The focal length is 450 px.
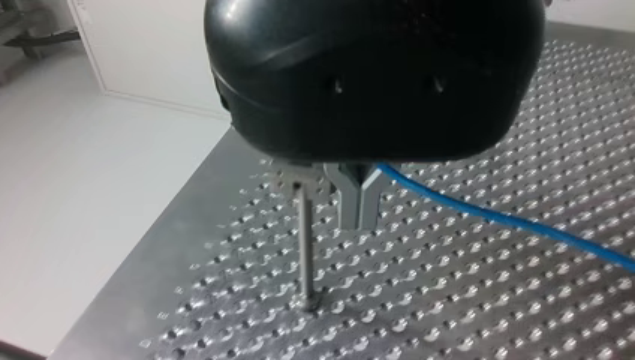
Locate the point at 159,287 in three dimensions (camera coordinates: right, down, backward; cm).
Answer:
(-10.8, 6.5, -30.5)

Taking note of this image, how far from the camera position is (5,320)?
1.071 meters

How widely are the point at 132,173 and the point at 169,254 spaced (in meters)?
1.185

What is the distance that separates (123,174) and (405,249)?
1.268 m

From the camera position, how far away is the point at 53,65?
1.852 metres

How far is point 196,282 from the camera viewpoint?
1.011 ft

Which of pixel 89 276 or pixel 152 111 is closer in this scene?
pixel 89 276

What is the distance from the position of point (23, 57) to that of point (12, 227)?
942 mm

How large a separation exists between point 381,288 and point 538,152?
213 millimetres

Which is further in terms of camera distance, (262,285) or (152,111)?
(152,111)

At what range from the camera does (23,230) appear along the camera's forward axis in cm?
125.5

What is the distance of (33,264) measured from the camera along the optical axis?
117.9 cm

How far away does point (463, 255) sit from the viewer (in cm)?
32.6

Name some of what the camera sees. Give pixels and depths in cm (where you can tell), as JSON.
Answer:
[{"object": "blue cable", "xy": [508, 222]}, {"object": "post", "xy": [304, 243], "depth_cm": 25.5}]

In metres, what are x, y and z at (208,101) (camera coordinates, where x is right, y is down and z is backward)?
(-0.382, -0.301, -1.550)

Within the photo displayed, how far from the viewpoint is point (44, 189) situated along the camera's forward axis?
1.362 m

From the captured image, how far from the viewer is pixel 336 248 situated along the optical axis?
0.330 m

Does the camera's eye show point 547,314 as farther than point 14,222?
No
